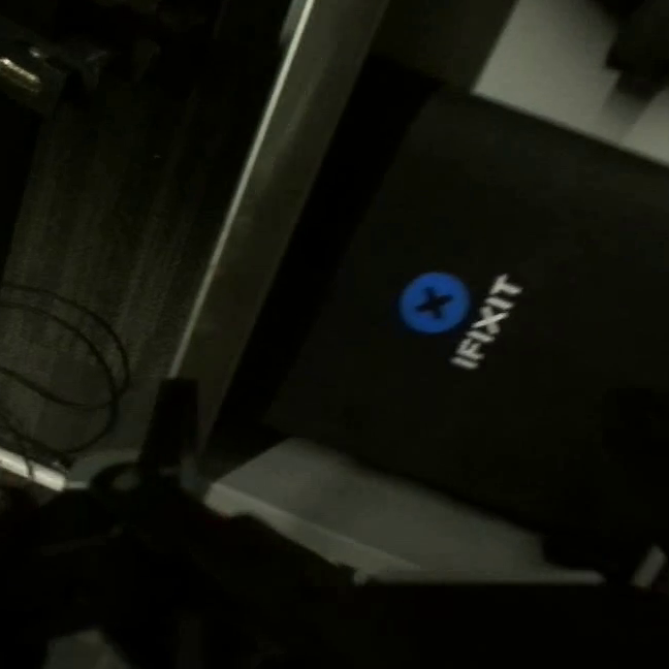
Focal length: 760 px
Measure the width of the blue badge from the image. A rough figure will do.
2 centimetres
